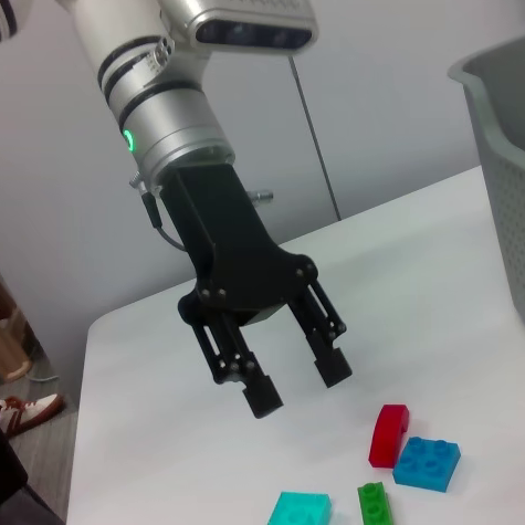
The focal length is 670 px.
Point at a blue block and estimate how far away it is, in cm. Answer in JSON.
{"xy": [427, 463], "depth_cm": 40.4}
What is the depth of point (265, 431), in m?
0.49
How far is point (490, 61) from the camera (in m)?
0.47
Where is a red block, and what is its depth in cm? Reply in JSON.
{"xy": [392, 422], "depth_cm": 43.3}
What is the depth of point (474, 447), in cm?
41.3
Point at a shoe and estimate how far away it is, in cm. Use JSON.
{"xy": [19, 415], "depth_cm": 181.7}
